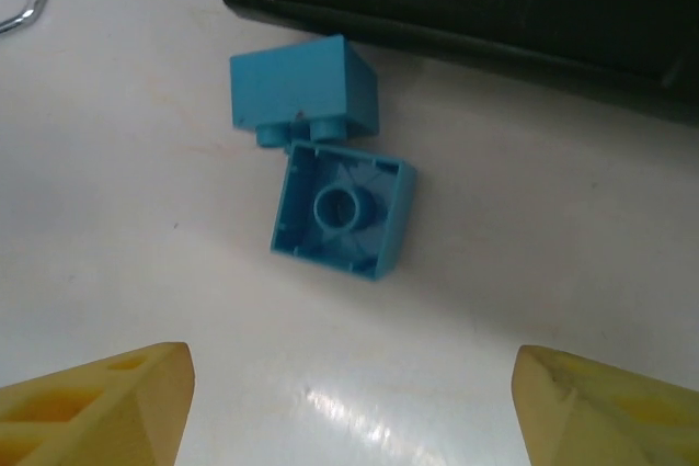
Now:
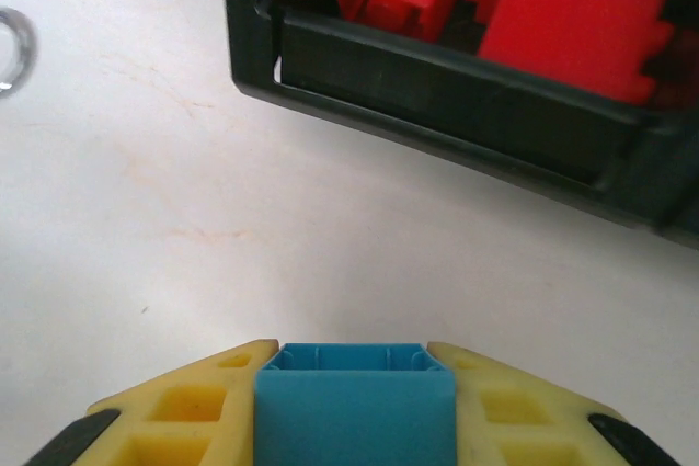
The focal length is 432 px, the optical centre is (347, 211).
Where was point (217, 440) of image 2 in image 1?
on the gripper
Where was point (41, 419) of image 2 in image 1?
[102, 323]
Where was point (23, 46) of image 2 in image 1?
out of view
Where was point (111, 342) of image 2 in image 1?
[150, 257]
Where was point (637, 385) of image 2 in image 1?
[693, 297]
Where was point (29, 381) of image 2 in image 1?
[88, 291]
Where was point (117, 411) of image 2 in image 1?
on the gripper
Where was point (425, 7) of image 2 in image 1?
out of view
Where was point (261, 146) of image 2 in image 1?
hidden
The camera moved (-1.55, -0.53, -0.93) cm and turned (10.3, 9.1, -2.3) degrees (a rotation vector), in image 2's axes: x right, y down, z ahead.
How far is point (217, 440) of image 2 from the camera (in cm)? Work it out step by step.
Match in image 1: it moves with the camera, so can't triangulate
Depth by eye ≈ 5.8 cm
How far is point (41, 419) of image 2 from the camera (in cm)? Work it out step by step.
Match in image 1: (102, 323)
Lens distortion: small
With the camera's turn undone = (102, 323) rotated by (-10.3, -9.1, 2.3) degrees = (-28, 417)
Shift in x = -28 − 41 = -69 px
Pixels from centre = -28 − 347 = -375 px
Depth = (focal length × move right − pixels from centre × move ahead) / shift = (432 × (-1.55) − (-375) × (-0.93)) / (-69) = (-669.6 − 348.75) / (-69) = -1018.35 / (-69) = 14.8 cm
